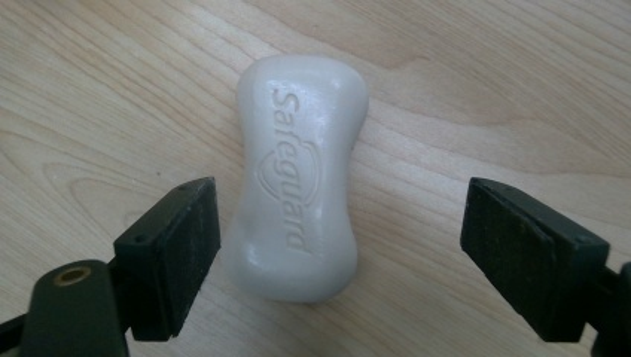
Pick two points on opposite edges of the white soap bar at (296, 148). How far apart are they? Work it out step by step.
True span ≈ 9.0 cm
Endpoints: (286, 299), (303, 57)
Span in the image = √((303 - 286)² + (299 - 57)²) = 243 px
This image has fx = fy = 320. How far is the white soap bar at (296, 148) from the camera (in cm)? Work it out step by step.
Distance from the camera = focal length × true span / span in the image = 320 × 9.0 / 243 = 11.9 cm
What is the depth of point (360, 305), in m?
0.139
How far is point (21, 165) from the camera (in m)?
0.146
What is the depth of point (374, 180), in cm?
14.1
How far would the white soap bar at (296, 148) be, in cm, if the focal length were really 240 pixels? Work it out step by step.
Distance from the camera = focal length × true span / span in the image = 240 × 9.0 / 243 = 8.9 cm
